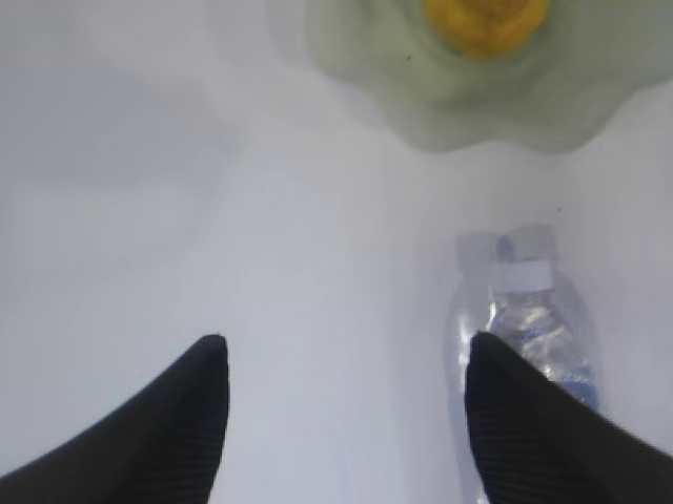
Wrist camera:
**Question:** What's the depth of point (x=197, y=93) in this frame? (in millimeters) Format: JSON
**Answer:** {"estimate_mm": 334}

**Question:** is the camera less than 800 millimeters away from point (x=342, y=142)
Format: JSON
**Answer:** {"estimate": true}

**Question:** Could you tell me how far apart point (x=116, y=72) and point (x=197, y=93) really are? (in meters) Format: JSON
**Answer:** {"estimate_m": 0.055}

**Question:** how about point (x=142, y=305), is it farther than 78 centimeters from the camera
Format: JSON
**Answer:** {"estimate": false}

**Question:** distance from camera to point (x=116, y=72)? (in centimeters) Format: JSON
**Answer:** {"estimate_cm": 33.8}

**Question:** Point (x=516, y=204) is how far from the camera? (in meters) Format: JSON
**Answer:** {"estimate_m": 0.320}

